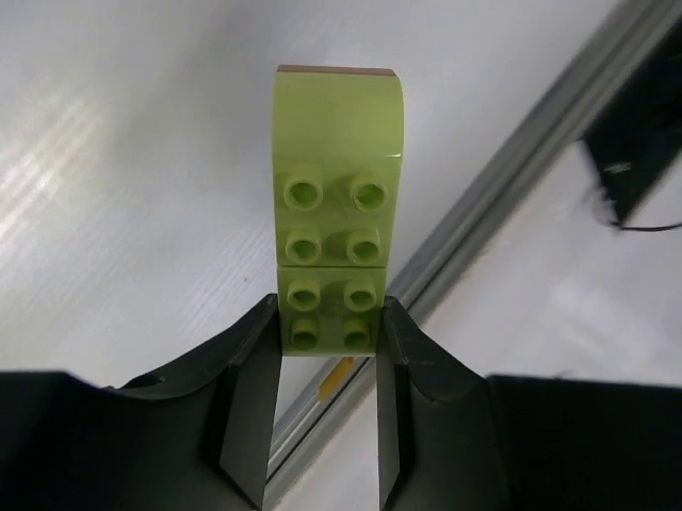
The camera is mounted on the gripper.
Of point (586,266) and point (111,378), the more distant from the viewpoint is point (586,266).
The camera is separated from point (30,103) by 6.8 inches.
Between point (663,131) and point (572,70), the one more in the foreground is point (572,70).
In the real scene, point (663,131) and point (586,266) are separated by 5.0 inches, point to point.
